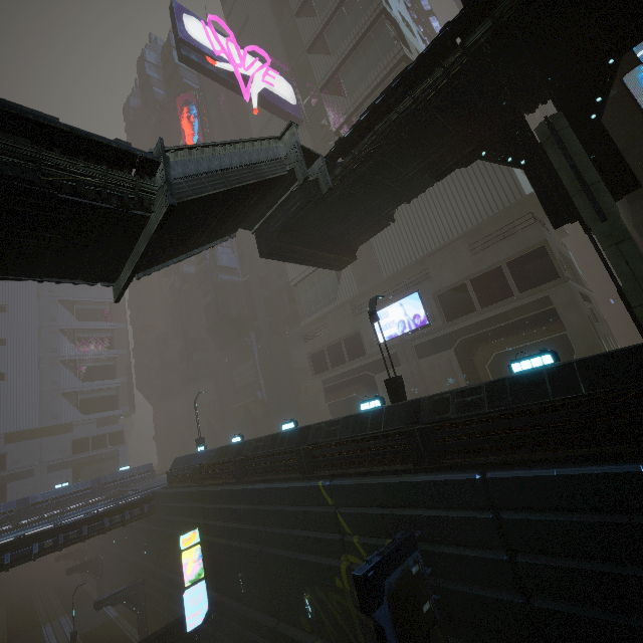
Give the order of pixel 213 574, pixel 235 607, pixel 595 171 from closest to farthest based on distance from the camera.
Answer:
pixel 595 171 < pixel 235 607 < pixel 213 574

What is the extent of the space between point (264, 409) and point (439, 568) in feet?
110

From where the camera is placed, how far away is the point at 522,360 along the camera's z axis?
9656 millimetres

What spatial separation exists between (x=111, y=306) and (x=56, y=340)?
13.1m

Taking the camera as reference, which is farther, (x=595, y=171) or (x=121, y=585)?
(x=121, y=585)

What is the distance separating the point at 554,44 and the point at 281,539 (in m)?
20.8

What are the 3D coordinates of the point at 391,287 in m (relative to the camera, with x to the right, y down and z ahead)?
(6.64, -3.20, 30.56)

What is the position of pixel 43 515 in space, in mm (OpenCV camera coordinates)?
(-27947, 19558, 32344)

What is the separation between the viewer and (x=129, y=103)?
74188 mm

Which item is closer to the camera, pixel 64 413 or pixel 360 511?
pixel 360 511

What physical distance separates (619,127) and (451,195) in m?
10.6

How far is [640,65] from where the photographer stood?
45.4 feet

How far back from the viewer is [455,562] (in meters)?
8.86

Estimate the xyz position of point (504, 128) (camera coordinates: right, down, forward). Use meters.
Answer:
(6.51, -6.86, 11.41)

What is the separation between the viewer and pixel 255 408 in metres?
41.9

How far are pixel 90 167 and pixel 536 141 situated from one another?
13.0 m

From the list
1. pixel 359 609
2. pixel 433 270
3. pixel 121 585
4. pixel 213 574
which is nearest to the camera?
pixel 359 609

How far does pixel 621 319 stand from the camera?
47.1 metres

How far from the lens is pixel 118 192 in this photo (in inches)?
294

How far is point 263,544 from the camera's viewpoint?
1539 centimetres

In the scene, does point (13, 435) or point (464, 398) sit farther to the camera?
point (13, 435)

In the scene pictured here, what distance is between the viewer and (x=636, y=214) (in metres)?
15.6

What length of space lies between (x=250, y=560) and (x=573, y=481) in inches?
608
